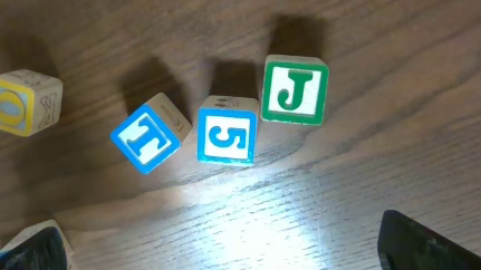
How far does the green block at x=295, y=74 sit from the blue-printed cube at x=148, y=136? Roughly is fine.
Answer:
About 8 cm.
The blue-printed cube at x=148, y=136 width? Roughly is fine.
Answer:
About 4 cm.
